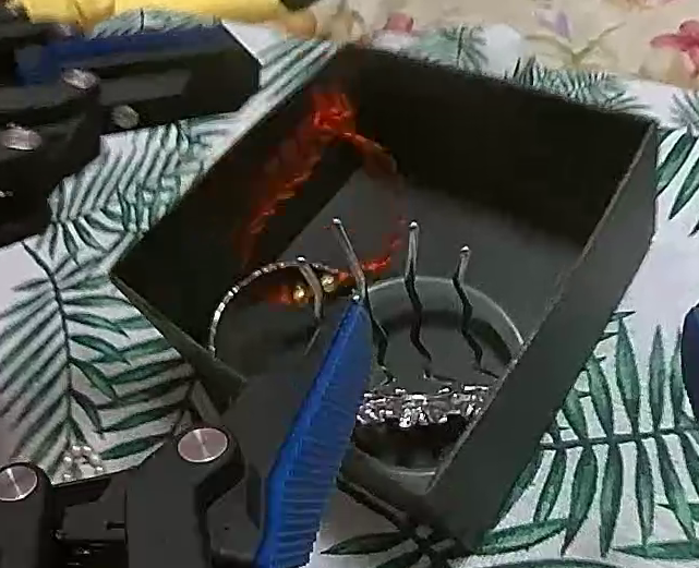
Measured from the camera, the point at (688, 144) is 241 millimetres away.
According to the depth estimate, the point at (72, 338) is 281 millimetres from the camera.
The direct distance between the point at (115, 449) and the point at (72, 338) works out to 64 millimetres.
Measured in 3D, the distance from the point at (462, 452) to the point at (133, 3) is 705 millimetres.
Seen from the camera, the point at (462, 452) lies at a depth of 145 millimetres.
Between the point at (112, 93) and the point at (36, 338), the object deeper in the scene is the point at (36, 338).
